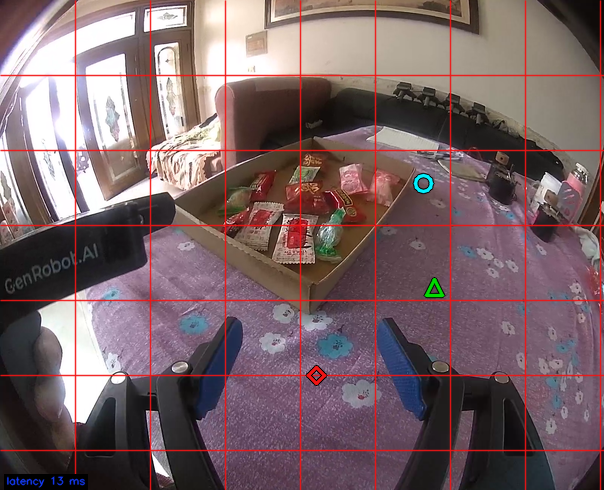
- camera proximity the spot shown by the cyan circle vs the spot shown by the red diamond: the spot shown by the red diamond
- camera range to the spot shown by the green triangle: 7.9 inches
